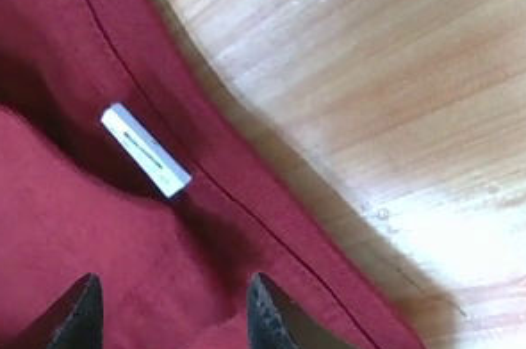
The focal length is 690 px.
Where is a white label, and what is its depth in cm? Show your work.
Position in the image: (148, 148)
Edge pixels: (107, 107), (181, 192)
Size in pixels = √((181 − 107)² + (192 − 107)²) = 113 px
Actual size ≈ 2.7 cm
Distance from the camera = focal length × actual size ÷ size in pixels = 690 × 2.7 ÷ 113 = 16.5 cm
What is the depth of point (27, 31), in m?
0.176
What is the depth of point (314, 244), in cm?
16.7
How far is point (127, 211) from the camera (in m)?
0.181
